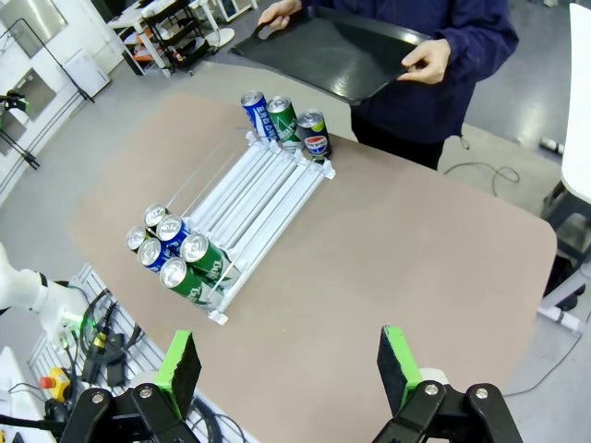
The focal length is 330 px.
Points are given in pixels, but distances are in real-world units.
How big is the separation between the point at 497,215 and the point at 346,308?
1.082 feet

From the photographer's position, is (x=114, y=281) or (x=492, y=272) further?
(x=114, y=281)

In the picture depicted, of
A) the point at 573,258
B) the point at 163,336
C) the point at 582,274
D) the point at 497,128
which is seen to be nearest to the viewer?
the point at 163,336

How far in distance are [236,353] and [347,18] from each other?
67.8 centimetres

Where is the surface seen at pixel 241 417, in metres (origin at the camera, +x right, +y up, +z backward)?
(-0.094, -0.320, -0.507)

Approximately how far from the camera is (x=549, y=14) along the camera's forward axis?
2.077m

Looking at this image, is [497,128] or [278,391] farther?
[497,128]

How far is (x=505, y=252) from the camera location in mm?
514

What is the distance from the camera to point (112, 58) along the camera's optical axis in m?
3.439

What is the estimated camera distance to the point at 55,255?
2.190 meters

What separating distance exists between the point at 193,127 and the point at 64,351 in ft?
2.592

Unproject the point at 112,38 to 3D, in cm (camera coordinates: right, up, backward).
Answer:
(-231.2, 240.5, -328.6)

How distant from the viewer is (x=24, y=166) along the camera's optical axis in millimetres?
3101

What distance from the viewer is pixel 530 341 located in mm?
1154

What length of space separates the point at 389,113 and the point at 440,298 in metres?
0.458

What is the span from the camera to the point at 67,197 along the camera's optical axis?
2.472m

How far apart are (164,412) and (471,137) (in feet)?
6.452

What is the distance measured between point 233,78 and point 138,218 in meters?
2.072

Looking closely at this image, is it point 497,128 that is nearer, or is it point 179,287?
point 179,287

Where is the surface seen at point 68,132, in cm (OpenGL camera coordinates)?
(-258.5, 110.7, -309.4)

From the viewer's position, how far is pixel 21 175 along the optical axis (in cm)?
310.4

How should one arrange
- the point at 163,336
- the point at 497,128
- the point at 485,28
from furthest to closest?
1. the point at 497,128
2. the point at 163,336
3. the point at 485,28

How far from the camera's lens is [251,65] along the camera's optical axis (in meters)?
2.522
